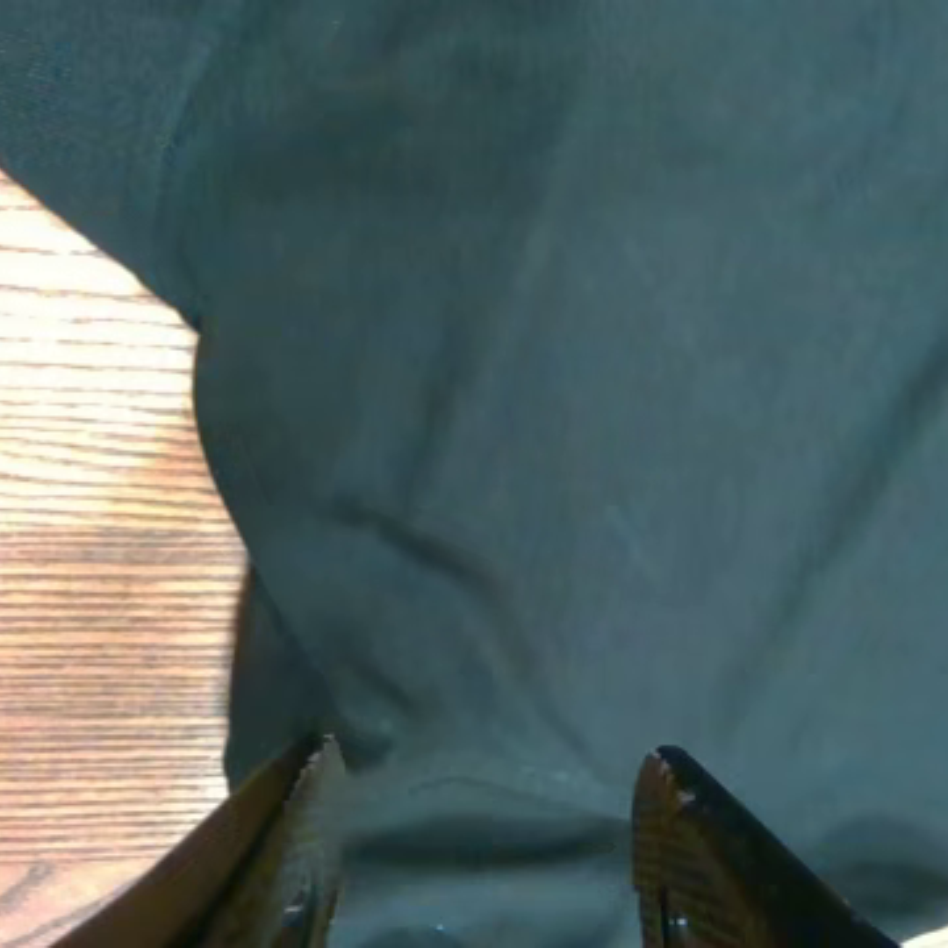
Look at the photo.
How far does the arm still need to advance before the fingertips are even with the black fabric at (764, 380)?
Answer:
about 15.1 cm
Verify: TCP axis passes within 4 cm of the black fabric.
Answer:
no
